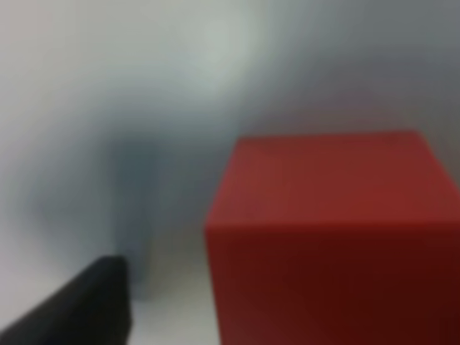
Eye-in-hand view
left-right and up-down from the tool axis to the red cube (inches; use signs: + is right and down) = (0.3, -1.1)
